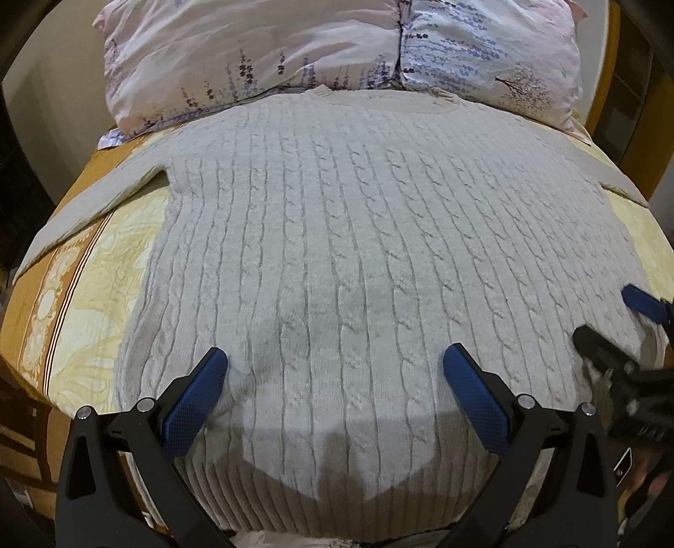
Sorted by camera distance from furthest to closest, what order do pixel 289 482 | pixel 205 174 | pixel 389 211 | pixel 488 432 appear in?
pixel 205 174 > pixel 389 211 > pixel 289 482 > pixel 488 432

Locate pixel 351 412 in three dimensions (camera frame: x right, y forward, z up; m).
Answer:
(0.007, 0.101, -0.060)

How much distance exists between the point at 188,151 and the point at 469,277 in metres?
0.271

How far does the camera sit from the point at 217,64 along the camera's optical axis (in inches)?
9.81

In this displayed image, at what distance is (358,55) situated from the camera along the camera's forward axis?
0.272 metres

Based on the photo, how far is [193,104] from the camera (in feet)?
0.976

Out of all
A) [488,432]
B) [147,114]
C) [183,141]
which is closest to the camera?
[488,432]

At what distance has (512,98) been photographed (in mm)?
284

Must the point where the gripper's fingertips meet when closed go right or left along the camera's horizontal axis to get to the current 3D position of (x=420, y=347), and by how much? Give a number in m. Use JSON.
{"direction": "right", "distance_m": 0.040}

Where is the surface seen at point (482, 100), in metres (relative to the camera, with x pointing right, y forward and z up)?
(0.241, 0.306, 0.286)

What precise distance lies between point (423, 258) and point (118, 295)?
0.204 metres

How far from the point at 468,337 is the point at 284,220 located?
0.127 meters

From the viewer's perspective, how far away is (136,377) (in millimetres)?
98

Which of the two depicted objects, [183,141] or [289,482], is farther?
[183,141]

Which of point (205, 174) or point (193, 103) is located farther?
point (193, 103)

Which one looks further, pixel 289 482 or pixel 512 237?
pixel 512 237

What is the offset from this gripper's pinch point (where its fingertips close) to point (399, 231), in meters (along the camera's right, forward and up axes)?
(0.038, 0.022, 0.060)

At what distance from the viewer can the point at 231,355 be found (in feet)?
0.373

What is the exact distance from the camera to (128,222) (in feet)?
0.583

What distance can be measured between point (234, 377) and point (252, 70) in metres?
0.389

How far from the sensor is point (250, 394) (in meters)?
0.105

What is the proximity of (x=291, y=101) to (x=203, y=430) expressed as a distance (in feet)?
1.151

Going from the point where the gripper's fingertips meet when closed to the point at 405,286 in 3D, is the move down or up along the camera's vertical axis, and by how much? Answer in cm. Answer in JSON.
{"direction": "up", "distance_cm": 2.8}

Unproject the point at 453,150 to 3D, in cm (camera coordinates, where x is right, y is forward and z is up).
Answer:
(11.1, 20.8, 11.7)

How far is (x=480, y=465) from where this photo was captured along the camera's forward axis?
0.081 m

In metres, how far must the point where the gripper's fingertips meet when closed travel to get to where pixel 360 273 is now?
0.038

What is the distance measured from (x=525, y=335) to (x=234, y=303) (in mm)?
160
